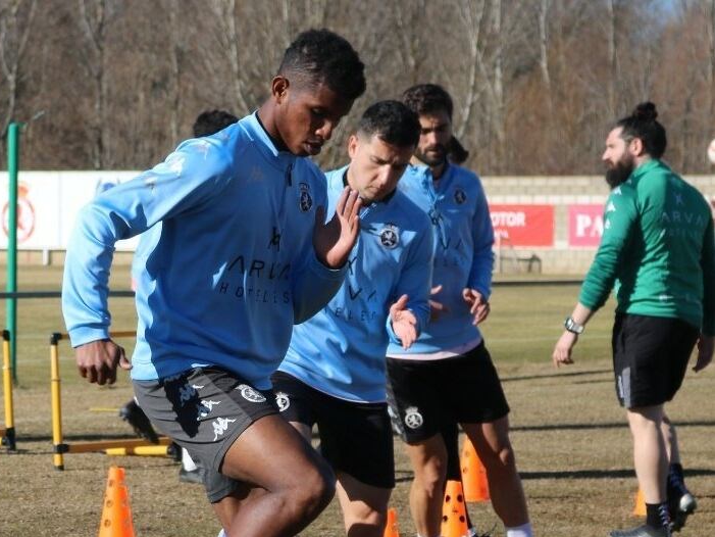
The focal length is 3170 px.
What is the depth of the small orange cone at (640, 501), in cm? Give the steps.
Edges: (640, 489), (639, 517)
Real size ≈ 16.2 cm
Size in the image = sqrt((640 - 639)^2 + (517 - 489)^2) = 28 px
Distance = focal length * real size / size in the image = 3170 * 16.2 / 28 = 1834.1 cm
